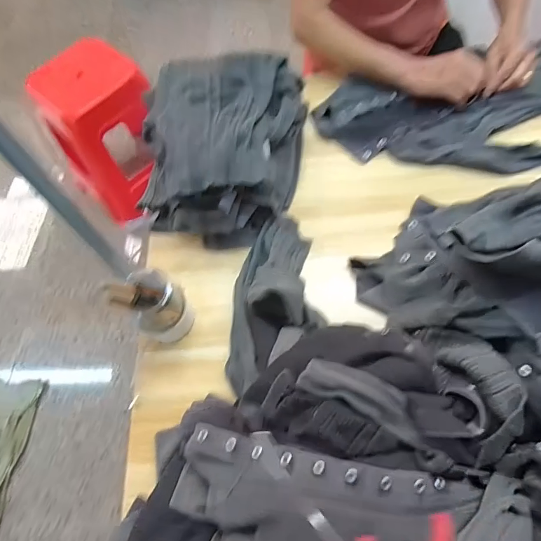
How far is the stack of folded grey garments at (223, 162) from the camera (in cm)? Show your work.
Endpoints: (225, 54), (225, 248)
Physical span ≈ 34.1 cm
Apparent span = 248 − 54 = 194 px
Focal length ≈ 400 px
Depth = focal length × physical span / apparent span = 400 × 34.1 / 194 = 70.3 cm
